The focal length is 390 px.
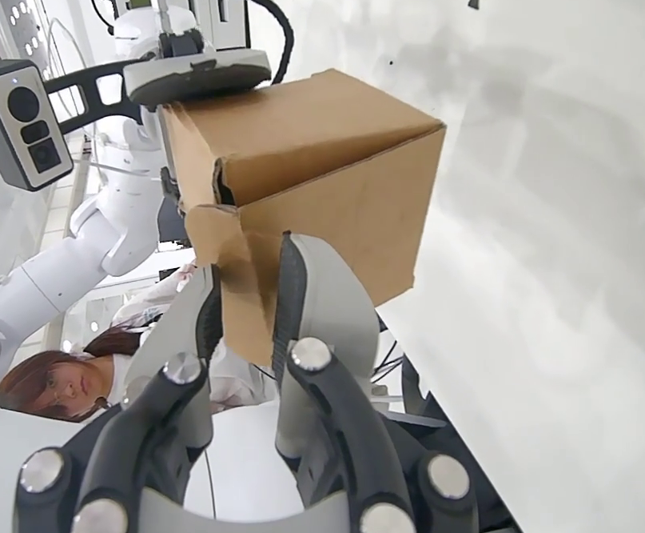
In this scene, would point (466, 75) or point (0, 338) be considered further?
point (0, 338)

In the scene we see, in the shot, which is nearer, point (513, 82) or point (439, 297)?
point (513, 82)

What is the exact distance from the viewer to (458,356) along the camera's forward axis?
11.37 inches

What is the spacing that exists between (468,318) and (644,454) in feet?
0.378

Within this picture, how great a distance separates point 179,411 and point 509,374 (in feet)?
0.722

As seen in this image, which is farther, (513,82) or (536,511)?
(536,511)

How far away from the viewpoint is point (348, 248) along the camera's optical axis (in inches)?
6.09

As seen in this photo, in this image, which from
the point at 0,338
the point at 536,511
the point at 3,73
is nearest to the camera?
the point at 3,73

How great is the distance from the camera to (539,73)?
176mm

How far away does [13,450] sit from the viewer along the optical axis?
1.041 feet

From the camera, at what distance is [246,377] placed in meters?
0.888

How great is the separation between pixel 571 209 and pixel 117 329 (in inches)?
39.88

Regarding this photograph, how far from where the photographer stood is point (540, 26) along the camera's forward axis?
16.9cm

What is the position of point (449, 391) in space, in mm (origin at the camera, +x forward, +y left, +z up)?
(312, -96, -98)

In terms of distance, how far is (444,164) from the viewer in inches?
9.94

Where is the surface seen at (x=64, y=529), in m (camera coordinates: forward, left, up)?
(0.055, 0.042, -0.044)

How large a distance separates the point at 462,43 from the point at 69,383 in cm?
98.4

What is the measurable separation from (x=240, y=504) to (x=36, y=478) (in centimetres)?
37.2

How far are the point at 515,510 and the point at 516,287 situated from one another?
0.519 ft

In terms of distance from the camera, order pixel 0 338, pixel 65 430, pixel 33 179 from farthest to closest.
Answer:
pixel 0 338, pixel 65 430, pixel 33 179

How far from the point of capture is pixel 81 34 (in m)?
5.074

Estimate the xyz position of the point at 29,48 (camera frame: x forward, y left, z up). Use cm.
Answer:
(534.2, 474.3, 357.3)

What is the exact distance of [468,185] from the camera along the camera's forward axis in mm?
236
